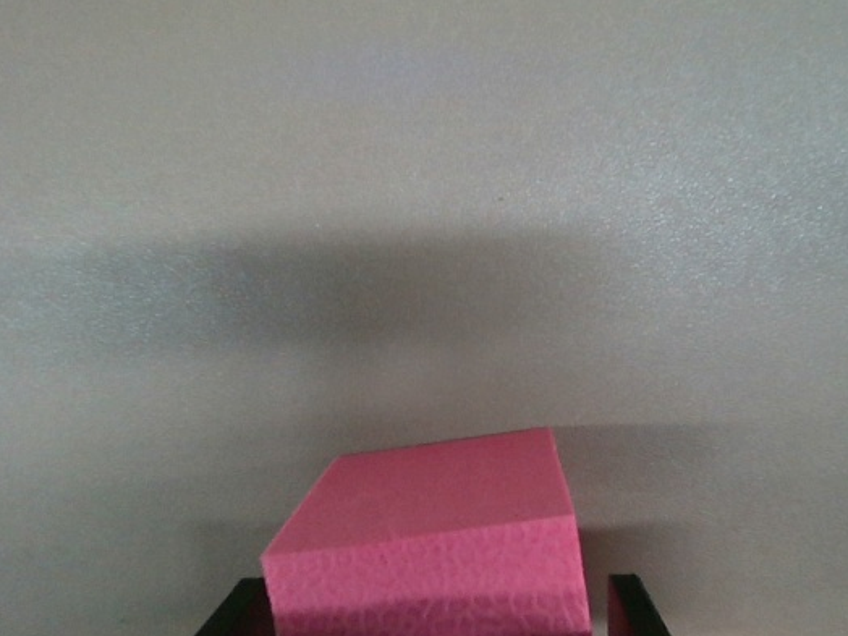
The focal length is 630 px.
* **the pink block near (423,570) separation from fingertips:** 5 centimetres
